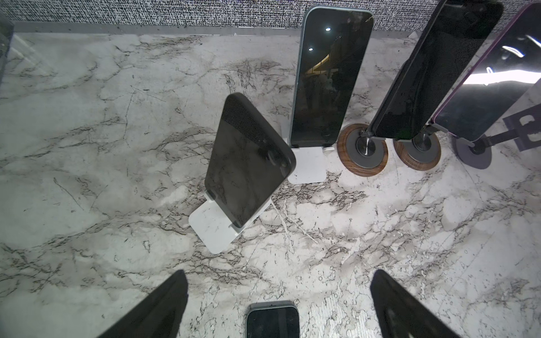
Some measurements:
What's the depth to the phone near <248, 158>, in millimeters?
156 mm or so.
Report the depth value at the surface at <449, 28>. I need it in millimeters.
I'd estimate 190 mm.
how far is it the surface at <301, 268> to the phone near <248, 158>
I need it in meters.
About 0.195 m, straight-line.
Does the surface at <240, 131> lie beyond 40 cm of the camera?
No.
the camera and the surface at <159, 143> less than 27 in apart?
Yes.
